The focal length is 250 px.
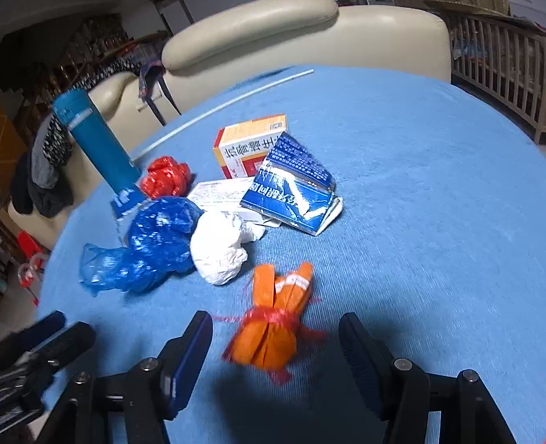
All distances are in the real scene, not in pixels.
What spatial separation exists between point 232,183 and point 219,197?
2.1 centimetres

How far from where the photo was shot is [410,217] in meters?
0.18

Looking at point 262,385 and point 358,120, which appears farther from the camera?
point 358,120

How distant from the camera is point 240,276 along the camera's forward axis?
0.622 ft

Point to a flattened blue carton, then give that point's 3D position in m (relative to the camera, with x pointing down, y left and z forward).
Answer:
(293, 187), at (-0.028, -0.016, 0.200)

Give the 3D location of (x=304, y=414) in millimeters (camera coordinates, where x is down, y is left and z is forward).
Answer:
(107, -18, 108)

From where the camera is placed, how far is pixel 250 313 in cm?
13.9

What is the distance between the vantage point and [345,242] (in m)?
0.18

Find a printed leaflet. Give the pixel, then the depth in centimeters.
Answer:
(221,194), 24.3 centimeters

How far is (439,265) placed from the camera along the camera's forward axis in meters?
0.14

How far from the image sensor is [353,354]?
88 millimetres

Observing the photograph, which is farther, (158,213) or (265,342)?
(158,213)

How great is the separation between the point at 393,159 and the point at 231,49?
0.60 m

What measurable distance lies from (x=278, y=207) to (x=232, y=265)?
62 mm

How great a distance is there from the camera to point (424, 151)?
22.7cm

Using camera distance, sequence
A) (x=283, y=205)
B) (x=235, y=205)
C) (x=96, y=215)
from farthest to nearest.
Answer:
(x=96, y=215), (x=235, y=205), (x=283, y=205)

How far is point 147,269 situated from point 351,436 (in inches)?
7.56

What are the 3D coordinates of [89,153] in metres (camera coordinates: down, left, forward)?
(-0.129, 0.317, 0.334)

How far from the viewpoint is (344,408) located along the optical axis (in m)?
0.10
